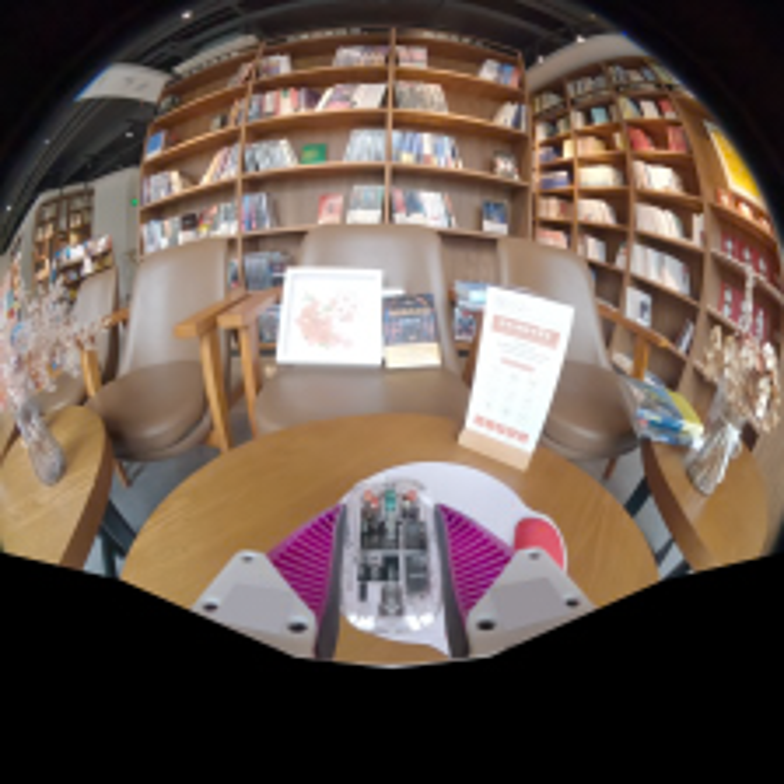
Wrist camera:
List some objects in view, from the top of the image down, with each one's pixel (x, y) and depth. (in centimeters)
- stack of magazines: [365, 145]; 131.5 cm
- stack of magazines: [418, 148]; 134.3 cm
- green book: [313, 152]; 144.0 cm
- stack of magazines: [267, 155]; 127.0 cm
- stack of magazines: [407, 204]; 153.4 cm
- stack of magazines: [257, 211]; 147.8 cm
- brown leather armchair: [407, 257]; 91.3 cm
- white framed picture: [327, 313]; 85.5 cm
- white sign with wooden base: [523, 337]; 32.7 cm
- brown leather armchair: [166, 397]; 67.2 cm
- brown leather armchair: [589, 411]; 69.2 cm
- red cup: [530, 533]; 26.7 cm

